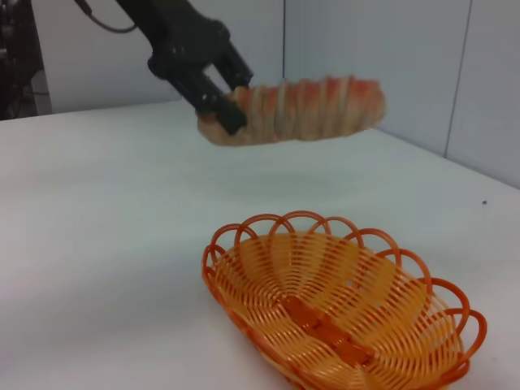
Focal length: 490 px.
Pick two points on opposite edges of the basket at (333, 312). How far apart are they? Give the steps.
Actual size ≈ 13.8 cm
Edge pixels: (218, 300), (468, 300)
Size in pixels = 468 - 218 = 250 px
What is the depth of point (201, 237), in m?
0.428
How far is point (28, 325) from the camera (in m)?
0.323
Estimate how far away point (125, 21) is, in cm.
77.7
